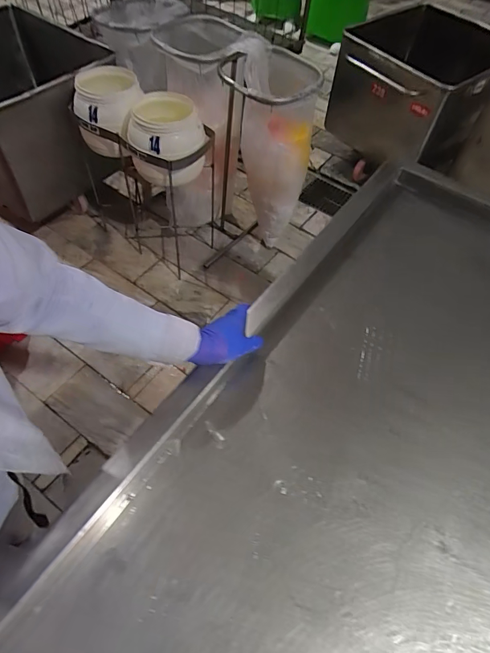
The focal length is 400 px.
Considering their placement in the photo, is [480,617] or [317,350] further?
[317,350]

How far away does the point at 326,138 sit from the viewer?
2.52 metres

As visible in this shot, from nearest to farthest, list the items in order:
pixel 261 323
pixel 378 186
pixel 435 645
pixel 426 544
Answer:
1. pixel 435 645
2. pixel 426 544
3. pixel 261 323
4. pixel 378 186

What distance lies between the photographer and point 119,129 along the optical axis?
54.63 inches

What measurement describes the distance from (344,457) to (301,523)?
114 mm

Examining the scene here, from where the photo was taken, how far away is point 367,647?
457 mm

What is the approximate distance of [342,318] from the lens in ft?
2.37

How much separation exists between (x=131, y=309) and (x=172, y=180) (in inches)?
41.66

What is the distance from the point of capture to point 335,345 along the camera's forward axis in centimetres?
69.6

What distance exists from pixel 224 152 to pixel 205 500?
1565mm

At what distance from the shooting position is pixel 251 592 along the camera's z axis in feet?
1.58

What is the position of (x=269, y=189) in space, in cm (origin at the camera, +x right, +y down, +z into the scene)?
(10.0, -56.7, 164.6)

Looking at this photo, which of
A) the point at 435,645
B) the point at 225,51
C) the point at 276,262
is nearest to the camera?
the point at 435,645

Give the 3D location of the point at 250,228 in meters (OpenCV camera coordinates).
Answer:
(0.027, -0.490, 1.983)

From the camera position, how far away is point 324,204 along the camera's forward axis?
7.264 feet

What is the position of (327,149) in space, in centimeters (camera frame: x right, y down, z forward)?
(51.2, -110.0, 247.2)

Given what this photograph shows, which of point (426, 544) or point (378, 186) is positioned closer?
point (426, 544)

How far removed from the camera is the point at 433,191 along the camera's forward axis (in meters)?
0.94

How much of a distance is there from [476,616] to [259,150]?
1488mm

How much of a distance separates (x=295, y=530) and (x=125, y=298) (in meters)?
0.38

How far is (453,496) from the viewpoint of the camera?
57.1cm

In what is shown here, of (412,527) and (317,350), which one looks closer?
(412,527)

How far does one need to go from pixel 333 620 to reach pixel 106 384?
1.22m
